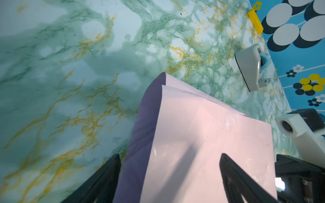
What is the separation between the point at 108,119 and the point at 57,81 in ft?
0.22

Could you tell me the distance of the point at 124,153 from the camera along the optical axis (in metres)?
0.15

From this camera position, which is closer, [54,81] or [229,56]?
[54,81]

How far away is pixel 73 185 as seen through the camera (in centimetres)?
11.7

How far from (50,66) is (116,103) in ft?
0.26

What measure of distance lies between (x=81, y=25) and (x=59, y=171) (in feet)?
0.53

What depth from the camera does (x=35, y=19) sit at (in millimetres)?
126

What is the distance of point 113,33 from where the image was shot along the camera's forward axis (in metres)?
0.17

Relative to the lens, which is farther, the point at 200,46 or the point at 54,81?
the point at 200,46

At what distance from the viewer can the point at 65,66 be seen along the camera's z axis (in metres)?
0.13

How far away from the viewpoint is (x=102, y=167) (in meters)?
0.07

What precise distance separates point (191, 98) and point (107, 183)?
0.09 metres

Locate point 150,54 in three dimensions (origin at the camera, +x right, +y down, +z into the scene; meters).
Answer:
(-0.030, -0.064, 0.192)

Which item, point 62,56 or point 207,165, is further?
point 62,56

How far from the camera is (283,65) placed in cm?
53.4

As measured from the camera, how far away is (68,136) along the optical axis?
0.12 m

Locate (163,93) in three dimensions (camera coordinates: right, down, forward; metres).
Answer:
(-0.004, -0.001, 0.102)

